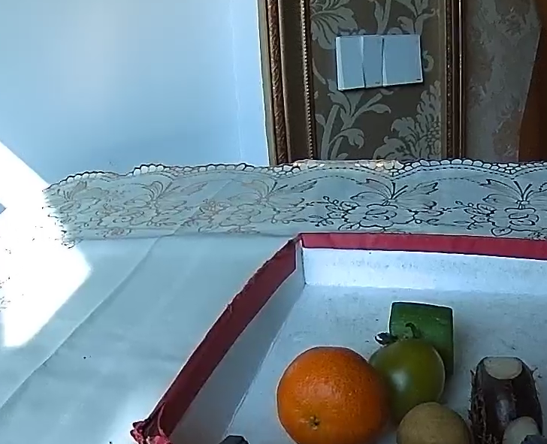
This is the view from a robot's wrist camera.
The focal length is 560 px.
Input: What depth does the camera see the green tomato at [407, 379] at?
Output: 211 millimetres
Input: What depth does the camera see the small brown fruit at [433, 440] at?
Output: 181 millimetres
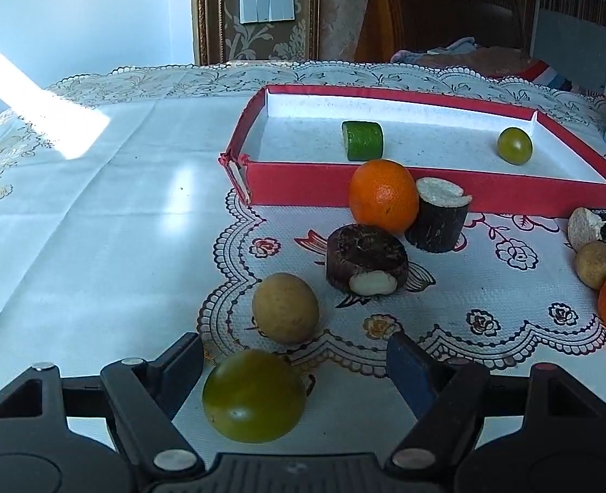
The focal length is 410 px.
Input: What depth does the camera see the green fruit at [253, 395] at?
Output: 118 millimetres
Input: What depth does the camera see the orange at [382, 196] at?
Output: 207 millimetres
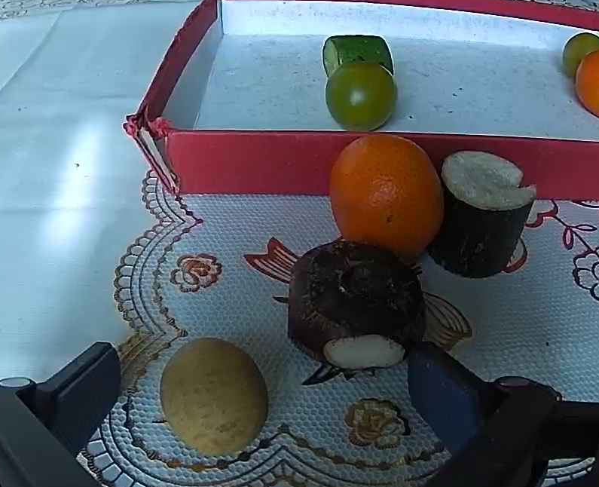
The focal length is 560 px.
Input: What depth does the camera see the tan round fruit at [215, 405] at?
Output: 132 millimetres
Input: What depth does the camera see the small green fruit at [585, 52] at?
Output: 299 millimetres
